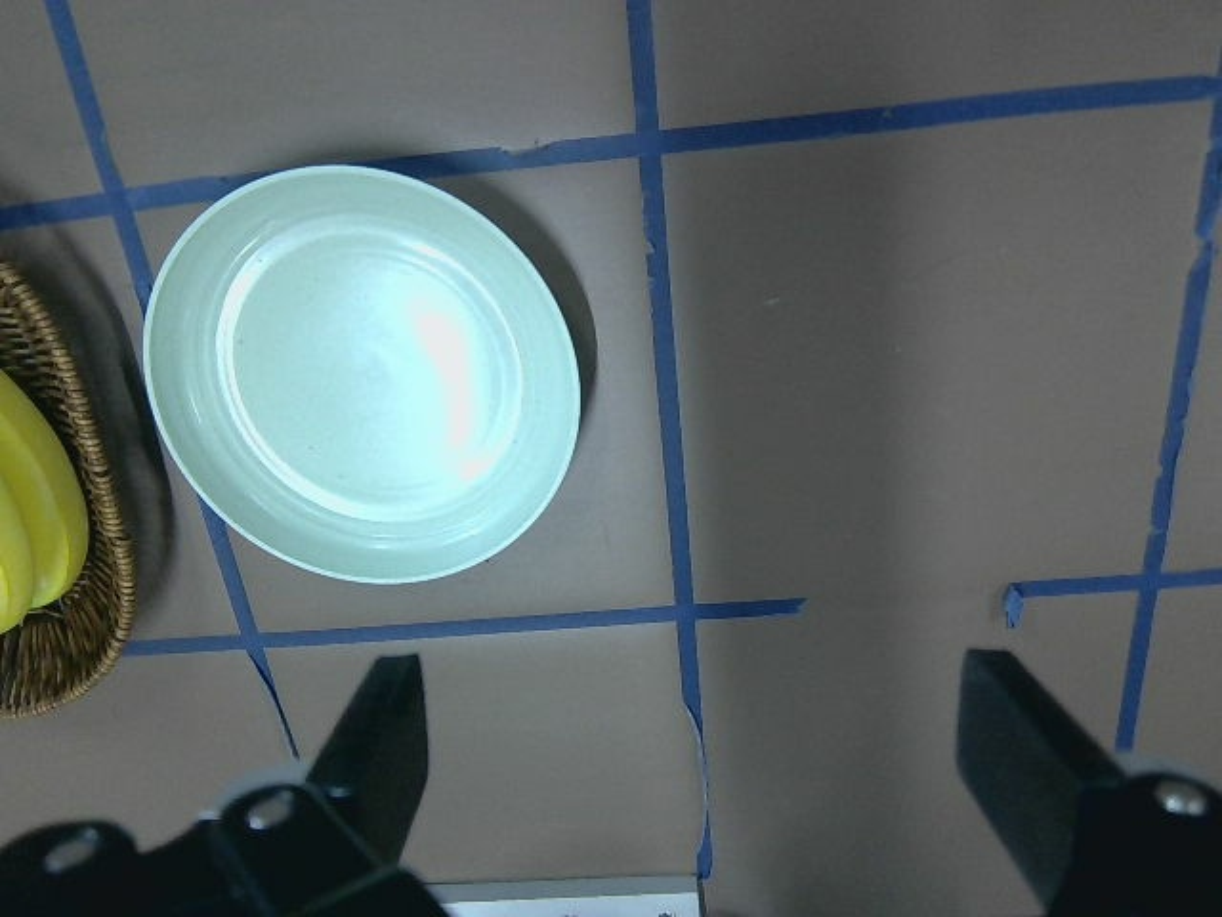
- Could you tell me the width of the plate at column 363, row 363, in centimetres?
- About 19.5 centimetres across.
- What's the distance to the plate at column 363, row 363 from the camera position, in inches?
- Roughly 16.3 inches from the viewpoint.
